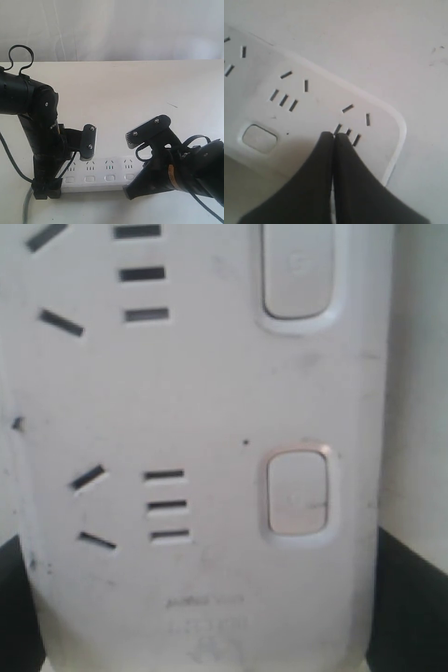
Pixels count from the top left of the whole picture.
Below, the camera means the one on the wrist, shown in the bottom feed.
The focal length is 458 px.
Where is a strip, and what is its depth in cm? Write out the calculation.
Position in the image: (200, 402)
Endpoints: (7, 448), (382, 448)
Size in pixels = 382 - 7 = 375 px
Real size ≈ 6.0 cm
Depth = focal length × real size / size in pixels = 458 × 6.0 / 375 = 7.3 cm
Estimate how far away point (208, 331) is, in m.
0.067
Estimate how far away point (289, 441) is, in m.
0.073
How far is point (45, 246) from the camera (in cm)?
6.3
